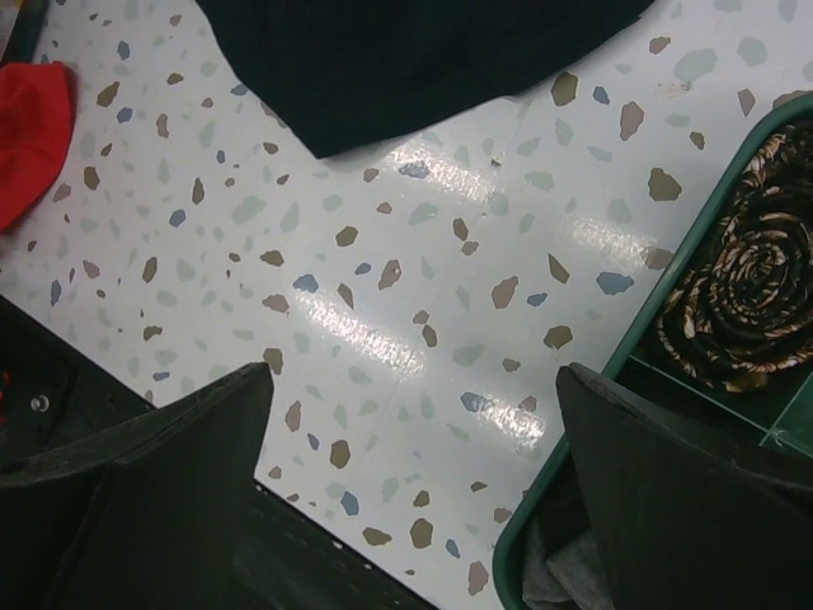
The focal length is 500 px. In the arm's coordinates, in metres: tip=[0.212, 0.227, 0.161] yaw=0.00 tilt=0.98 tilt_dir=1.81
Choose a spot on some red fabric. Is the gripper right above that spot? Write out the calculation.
Red fabric: at (34, 92)
Spot straight below the gripper: (501, 358)
Error right in the picture: about -0.361 m
Error up in the picture: about 0.208 m
Picture right, in the arm's axes = (cos(yaw), sin(yaw)) = (cos(0.00), sin(0.00)) = (1.000, 0.000)
Picture up, in the arm's axes = (-sin(yaw), cos(yaw)) = (0.000, 1.000)
Move = error right * picture right + error up * picture up = -0.361 * (1.000, 0.000) + 0.208 * (0.000, 1.000) = (-0.361, 0.208) m
Goal = tip + move = (0.212, 0.227) + (-0.361, 0.208) = (-0.149, 0.435) m
Length of the move = sqrt((-0.361)^2 + 0.208^2) = 0.417 m
Lined up (within 0.02 m)? 0.417 >= 0.02, so no
